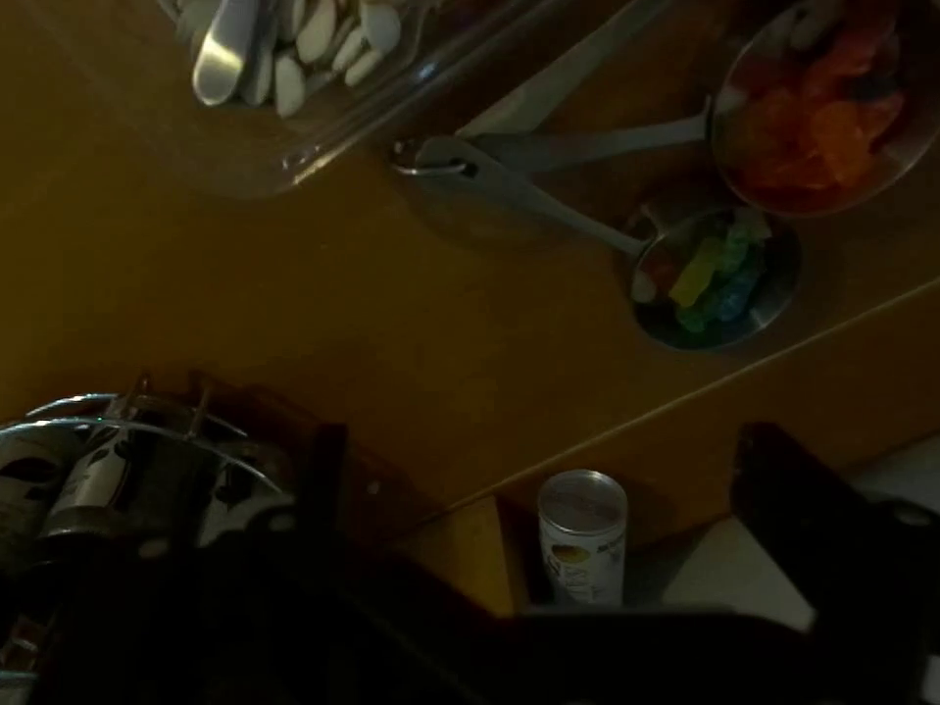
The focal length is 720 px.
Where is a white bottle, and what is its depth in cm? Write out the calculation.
Pixel: (581, 534)
Edge pixels: (539, 537), (625, 537)
Size in the image = 625 − 539 = 86 px
Physical size ≈ 3.8 cm
Depth = focal length × physical size ÷ size in the image = 720 × 3.8 ÷ 86 = 31.8 cm
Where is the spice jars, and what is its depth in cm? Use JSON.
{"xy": [94, 484], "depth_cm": 25.6}
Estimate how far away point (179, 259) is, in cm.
28.5
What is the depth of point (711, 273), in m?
0.27
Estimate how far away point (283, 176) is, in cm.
26.4
